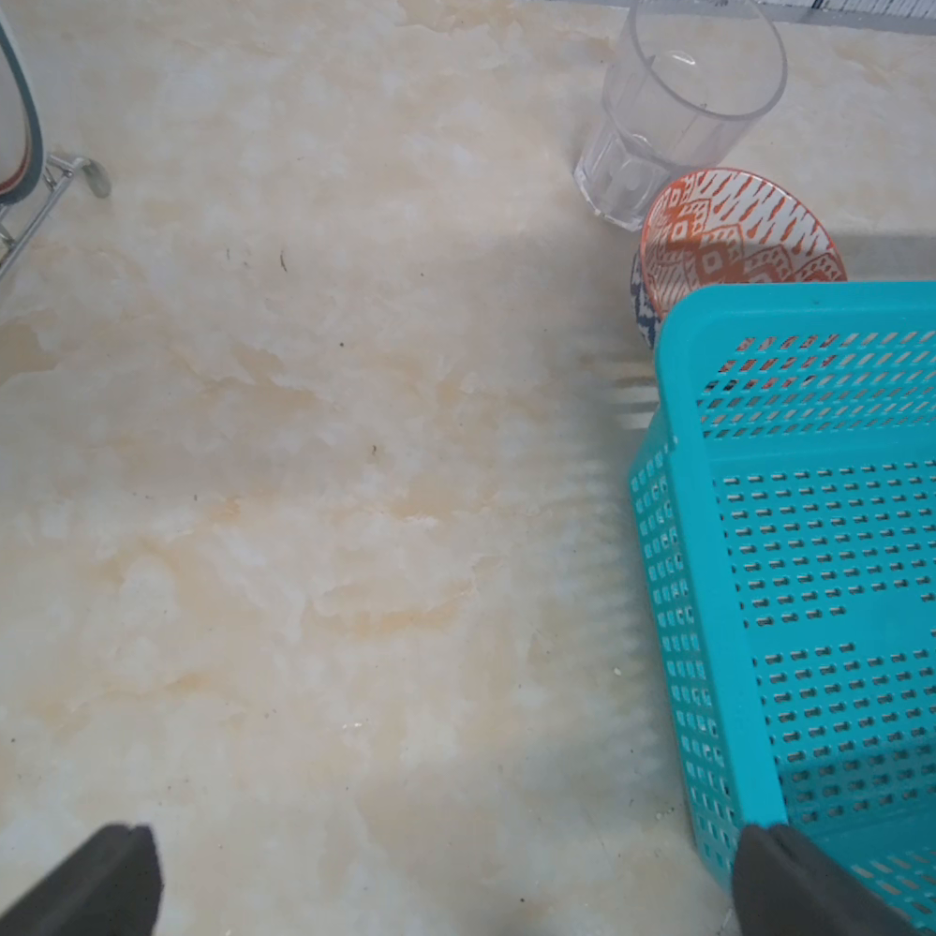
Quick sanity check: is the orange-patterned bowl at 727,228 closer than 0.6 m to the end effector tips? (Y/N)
Y.

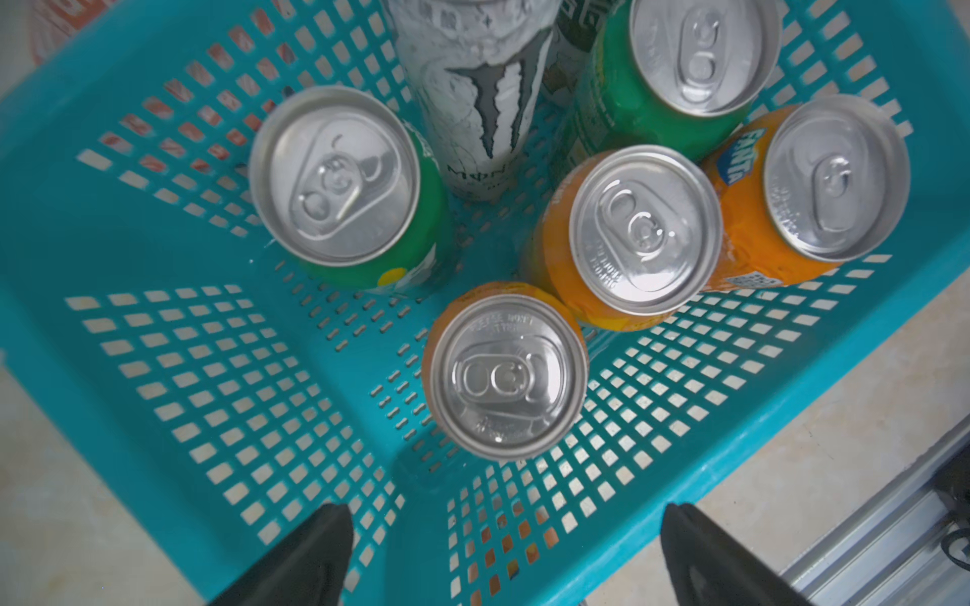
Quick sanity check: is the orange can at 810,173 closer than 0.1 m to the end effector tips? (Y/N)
N.

